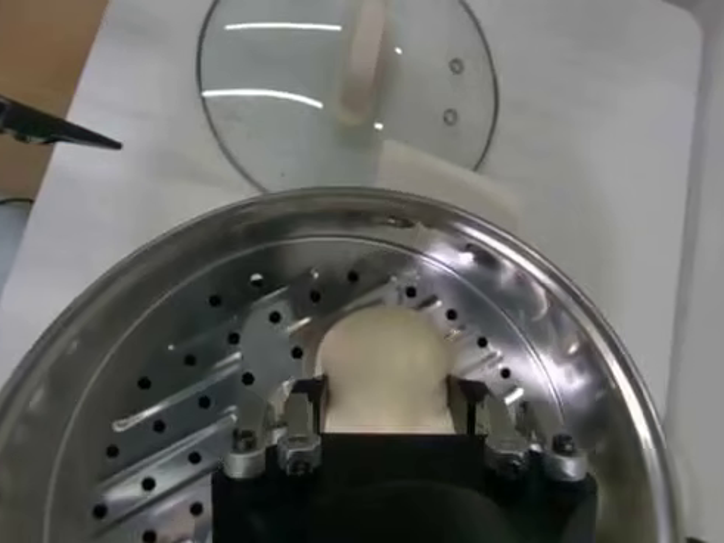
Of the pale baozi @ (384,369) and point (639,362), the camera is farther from point (639,362).
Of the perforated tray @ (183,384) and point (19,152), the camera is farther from point (19,152).
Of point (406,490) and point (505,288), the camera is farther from point (505,288).
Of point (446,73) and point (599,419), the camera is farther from point (446,73).
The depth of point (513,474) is 6 inches.
